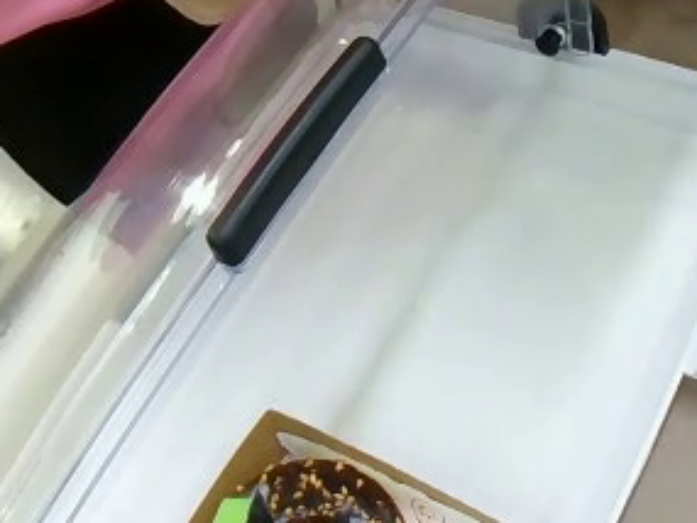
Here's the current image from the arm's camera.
the surface at (106, 287) or the surface at (338, 353) farther away: The surface at (338, 353)
the surface at (551, 30) range from camera: 48.0 centimeters
distance camera to the surface at (299, 404): 45.6 centimeters
distance to the surface at (517, 133) minus distance to the surface at (436, 490): 12.2 centimeters
